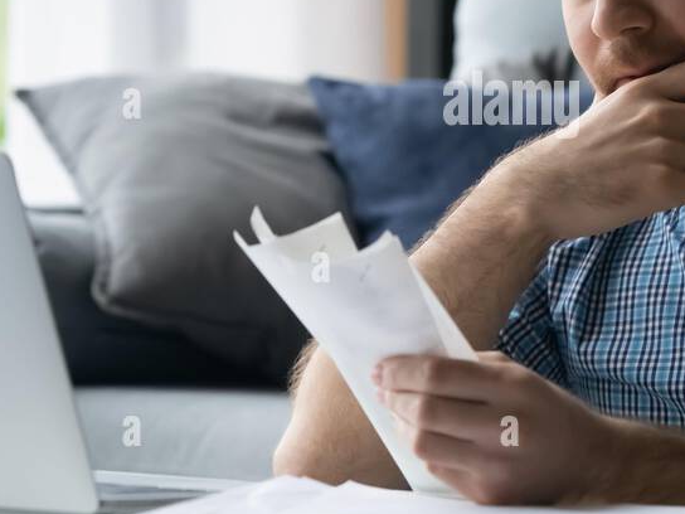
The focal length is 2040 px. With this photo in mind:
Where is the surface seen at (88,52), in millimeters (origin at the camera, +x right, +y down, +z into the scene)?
(-386, -313, 3135)

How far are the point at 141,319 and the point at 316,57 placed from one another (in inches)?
47.2

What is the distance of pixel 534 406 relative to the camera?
1.01 metres

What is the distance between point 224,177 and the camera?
218 cm

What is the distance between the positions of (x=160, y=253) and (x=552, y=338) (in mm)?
707

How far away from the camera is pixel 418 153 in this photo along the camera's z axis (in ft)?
7.32

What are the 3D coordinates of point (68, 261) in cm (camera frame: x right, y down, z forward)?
(-29, 0, 216)

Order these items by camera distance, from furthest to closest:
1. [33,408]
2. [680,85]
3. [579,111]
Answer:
1. [579,111]
2. [680,85]
3. [33,408]

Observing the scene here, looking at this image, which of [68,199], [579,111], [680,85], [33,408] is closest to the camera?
[33,408]

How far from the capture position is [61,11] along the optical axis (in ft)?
10.2

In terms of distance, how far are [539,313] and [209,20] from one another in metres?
1.81

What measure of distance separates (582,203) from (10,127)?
6.10ft

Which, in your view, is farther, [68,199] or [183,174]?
[68,199]

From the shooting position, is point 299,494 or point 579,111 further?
point 579,111

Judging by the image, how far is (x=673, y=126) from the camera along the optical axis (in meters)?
1.34

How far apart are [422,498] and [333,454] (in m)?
0.27

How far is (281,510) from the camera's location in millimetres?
1062

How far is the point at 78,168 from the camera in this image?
226cm

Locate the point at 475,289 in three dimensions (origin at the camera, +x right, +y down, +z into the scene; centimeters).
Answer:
(9, 2, 144)

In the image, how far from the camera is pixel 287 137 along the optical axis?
229 cm

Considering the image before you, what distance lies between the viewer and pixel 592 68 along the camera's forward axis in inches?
55.5

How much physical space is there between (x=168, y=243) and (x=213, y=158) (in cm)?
13

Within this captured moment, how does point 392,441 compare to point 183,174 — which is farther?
point 183,174
